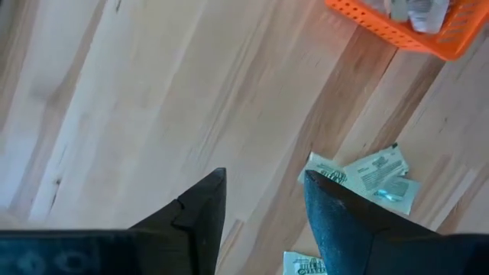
Query: Say the orange bin at (447,44) is blown rightward. Does it drift toward the middle or the edge of the image?
Result: The edge
Query: Suppose a robot drags the orange bin at (447,44) a little to the left. Relative to the image, is that toward the centre or away from the centre?
Result: Toward the centre
